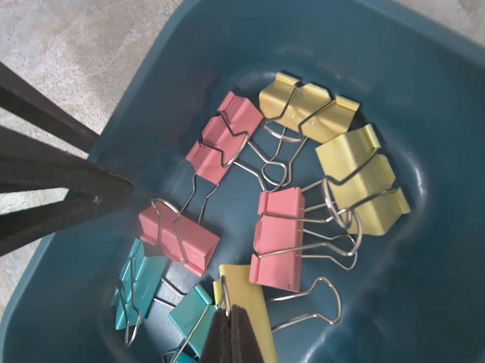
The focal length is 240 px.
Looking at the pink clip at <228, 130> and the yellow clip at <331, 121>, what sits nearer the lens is the yellow clip.
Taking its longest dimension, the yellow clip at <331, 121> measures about 5.0 cm.
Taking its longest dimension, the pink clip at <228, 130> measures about 5.1 cm.
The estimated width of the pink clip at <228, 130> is 2.6 cm.
